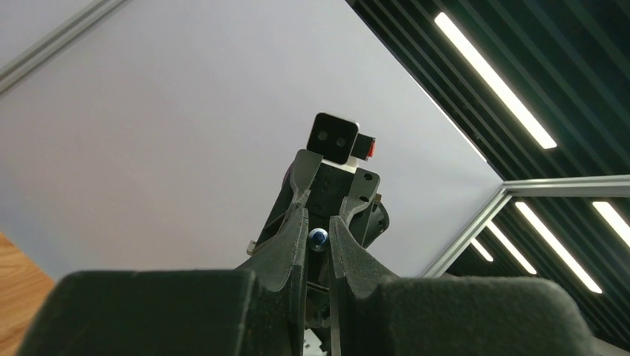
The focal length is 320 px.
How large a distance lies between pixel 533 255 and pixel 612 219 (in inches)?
42.06

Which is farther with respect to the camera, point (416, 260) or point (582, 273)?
point (582, 273)

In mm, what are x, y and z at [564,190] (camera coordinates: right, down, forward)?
(527, 19, 685)

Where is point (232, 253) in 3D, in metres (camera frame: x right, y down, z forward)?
(-0.214, 0.175, 0.776)

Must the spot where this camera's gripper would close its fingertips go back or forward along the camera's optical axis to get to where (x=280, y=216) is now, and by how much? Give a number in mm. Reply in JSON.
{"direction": "forward", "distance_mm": 89}

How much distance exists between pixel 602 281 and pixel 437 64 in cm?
222.3

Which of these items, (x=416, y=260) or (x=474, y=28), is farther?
(x=474, y=28)

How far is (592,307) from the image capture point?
9.375 ft

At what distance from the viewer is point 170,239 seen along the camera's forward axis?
0.755 metres

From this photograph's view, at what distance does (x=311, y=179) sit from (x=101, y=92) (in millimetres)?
738

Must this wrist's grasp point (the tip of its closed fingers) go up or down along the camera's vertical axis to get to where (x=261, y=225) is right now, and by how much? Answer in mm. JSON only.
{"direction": "down", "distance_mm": 91}

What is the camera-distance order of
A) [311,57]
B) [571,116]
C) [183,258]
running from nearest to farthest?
[183,258], [311,57], [571,116]

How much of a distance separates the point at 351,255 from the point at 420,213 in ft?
2.547

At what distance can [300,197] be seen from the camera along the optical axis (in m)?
0.205

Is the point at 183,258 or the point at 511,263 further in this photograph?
the point at 511,263

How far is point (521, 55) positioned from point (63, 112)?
191.8 cm

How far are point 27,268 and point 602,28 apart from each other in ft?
6.595

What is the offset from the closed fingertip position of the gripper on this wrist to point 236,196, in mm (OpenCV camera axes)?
(-204, 19, 631)

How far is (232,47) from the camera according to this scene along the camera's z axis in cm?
78.4

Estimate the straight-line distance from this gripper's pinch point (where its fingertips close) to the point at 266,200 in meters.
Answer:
0.655

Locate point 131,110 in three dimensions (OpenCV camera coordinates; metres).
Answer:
(-0.445, -0.168, 0.750)

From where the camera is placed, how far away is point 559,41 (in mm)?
1443

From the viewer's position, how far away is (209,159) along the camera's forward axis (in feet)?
2.534

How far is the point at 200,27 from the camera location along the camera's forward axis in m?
0.775

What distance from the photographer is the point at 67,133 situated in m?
0.727

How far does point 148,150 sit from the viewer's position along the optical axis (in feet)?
2.470

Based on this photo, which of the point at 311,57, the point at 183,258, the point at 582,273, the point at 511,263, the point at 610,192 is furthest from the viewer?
the point at 511,263
